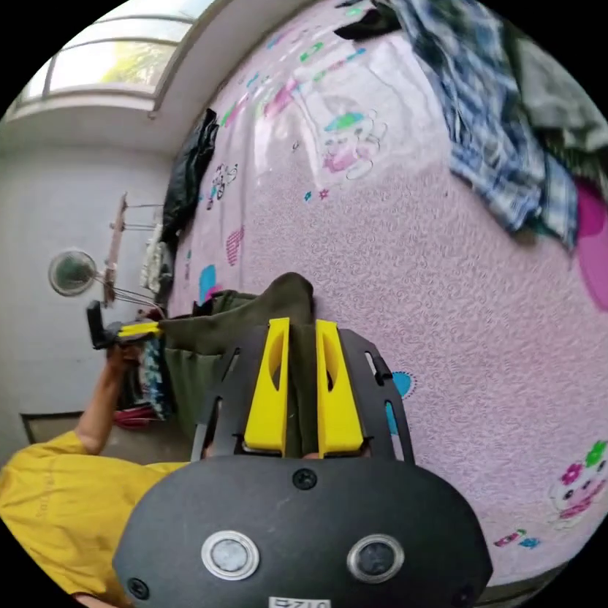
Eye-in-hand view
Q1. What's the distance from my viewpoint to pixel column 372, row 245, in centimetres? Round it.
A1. 18 centimetres

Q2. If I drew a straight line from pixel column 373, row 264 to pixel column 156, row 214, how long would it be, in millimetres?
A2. 1857 millimetres

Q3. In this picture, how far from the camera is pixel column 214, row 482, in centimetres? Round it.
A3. 4 centimetres

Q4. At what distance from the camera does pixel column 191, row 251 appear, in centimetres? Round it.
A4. 60 centimetres

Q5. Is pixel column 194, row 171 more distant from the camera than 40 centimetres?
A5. yes

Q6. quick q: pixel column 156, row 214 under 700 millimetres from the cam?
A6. no

